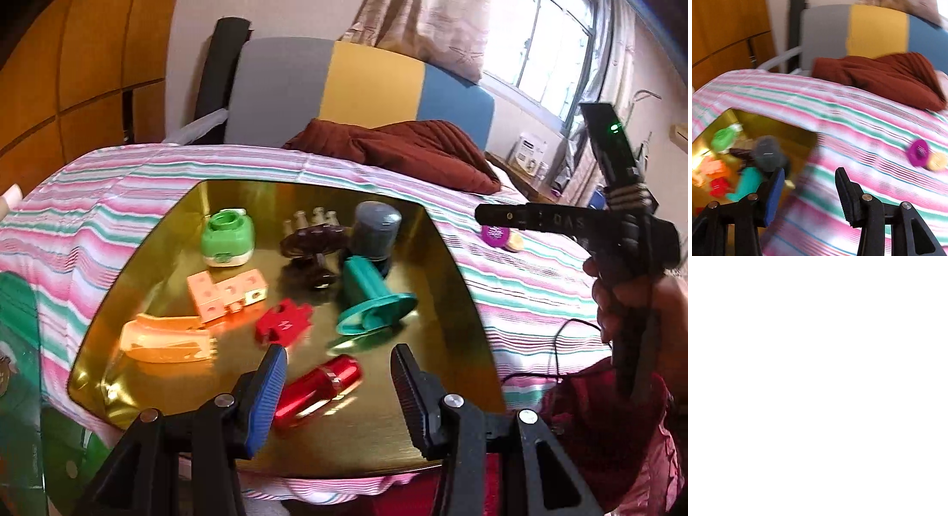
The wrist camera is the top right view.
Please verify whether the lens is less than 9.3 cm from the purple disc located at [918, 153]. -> No.
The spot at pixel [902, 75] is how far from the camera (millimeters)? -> 381 mm.
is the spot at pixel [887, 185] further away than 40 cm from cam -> No.
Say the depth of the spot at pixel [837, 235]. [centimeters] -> 15.3 cm.
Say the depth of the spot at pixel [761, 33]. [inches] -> 40.9 in.
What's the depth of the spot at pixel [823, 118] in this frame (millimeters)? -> 323 mm.
